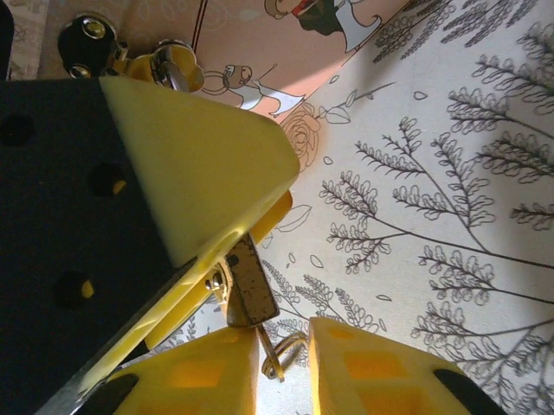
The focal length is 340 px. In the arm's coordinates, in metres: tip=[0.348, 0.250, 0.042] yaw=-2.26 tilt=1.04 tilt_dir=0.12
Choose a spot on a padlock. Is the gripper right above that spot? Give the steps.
Padlock: at (247, 280)
Spot straight below the gripper: (283, 335)
Gap right in the picture ≈ 0.012 m (measured in the arm's xy plane; from this camera angle, the point appears left of the landing spot)
Gap up in the picture ≈ 0.015 m
Picture right, in the arm's axes = (cos(yaw), sin(yaw)) = (cos(-2.26), sin(-2.26)) = (-0.636, -0.772)
Picture up, in the arm's axes = (-sin(yaw), cos(yaw)) = (0.772, -0.636)
Move = gap right × picture right + gap up × picture up = 0.012 × (-0.636, -0.772) + 0.015 × (0.772, -0.636) = (0.004, -0.019) m
Target = tip + move = (0.348, 0.250) + (0.004, -0.019) = (0.352, 0.231) m
Distance to move = √(0.004² + (-0.019)²) = 0.019 m
Lined up (within 0.02 m)? 0.019 < 0.02, so yes
